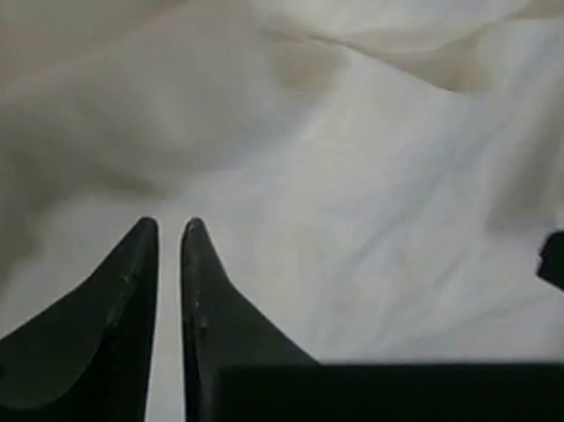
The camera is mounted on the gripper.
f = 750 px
Depth-wise, point <477, 146> exceeds point <84, 311> by 9.9 inches.
Depth-wise, point <519, 123> exceeds point <10, 320> by 7.4 inches.
Depth-wise, point <519, 292> exceeds point <318, 95> by 10.2 inches.
The distance between the lens and point <462, 158> is 13.5 inches.
From point <519, 292> to point <318, 95> it is 12.0 inches.
